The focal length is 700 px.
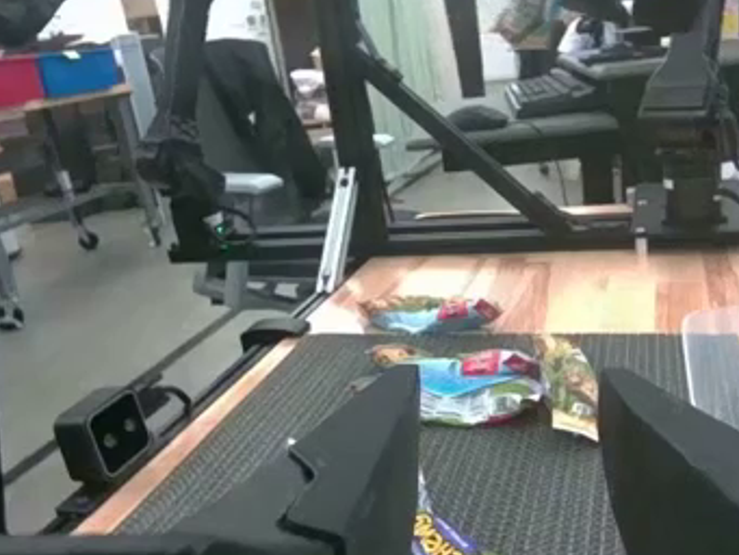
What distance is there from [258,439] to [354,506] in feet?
1.457

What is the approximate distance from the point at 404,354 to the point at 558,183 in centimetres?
75.9

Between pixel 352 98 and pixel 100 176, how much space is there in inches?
173.86

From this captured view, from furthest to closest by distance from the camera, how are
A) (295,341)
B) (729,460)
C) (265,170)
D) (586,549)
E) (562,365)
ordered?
(265,170) > (295,341) > (562,365) > (586,549) > (729,460)

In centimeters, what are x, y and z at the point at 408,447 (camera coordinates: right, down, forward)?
(0.5, 2.1, 8.9)

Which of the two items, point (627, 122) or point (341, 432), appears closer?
point (341, 432)

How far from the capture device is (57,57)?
12.064 feet

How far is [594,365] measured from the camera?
1.658ft

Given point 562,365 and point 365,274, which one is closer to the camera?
point 562,365

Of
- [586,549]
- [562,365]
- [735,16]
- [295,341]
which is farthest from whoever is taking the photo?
[735,16]

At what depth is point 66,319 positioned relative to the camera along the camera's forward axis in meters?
3.535

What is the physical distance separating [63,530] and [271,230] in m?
0.583

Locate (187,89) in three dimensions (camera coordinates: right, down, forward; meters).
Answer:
(-0.221, -0.231, 0.895)

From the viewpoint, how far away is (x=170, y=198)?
0.947 metres

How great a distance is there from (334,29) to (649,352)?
0.481m

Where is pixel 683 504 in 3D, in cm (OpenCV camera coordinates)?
(3.4, 2.5, 7.4)

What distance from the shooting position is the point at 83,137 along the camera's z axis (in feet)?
15.483

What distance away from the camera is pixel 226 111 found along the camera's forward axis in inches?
84.96

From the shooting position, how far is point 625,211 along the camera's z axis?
31.14 inches

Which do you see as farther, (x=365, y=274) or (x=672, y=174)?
(x=365, y=274)

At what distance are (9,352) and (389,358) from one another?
3103mm

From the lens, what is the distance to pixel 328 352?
2.010ft

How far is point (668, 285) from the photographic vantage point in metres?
0.625
